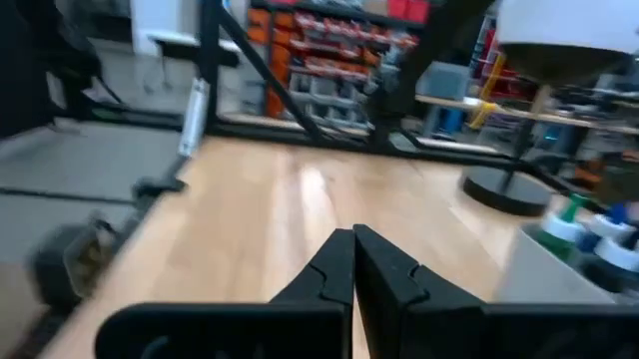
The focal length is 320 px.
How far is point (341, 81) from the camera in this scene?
6.844ft

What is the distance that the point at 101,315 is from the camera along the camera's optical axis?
0.808 ft

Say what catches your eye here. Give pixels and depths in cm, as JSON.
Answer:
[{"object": "tray", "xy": [559, 264], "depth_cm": 26.4}]

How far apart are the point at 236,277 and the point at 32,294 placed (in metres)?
0.157

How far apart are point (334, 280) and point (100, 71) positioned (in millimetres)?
705

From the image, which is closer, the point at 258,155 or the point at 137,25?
the point at 258,155

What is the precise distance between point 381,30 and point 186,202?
1894 millimetres

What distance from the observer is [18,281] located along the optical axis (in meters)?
0.261

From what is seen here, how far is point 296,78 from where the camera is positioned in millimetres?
2143

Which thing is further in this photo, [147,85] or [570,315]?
[147,85]

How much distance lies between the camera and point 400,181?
0.578 m

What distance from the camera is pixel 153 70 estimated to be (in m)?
3.972

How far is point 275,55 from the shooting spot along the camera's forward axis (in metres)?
2.229

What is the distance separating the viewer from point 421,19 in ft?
6.229

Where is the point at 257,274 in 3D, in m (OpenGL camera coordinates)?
(-0.062, -0.092, -0.314)

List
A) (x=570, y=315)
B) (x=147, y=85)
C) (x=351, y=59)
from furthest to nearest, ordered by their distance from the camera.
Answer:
1. (x=147, y=85)
2. (x=351, y=59)
3. (x=570, y=315)

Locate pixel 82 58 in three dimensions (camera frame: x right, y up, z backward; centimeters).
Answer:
(-41.4, 21.2, -55.4)

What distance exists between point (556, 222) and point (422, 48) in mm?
352
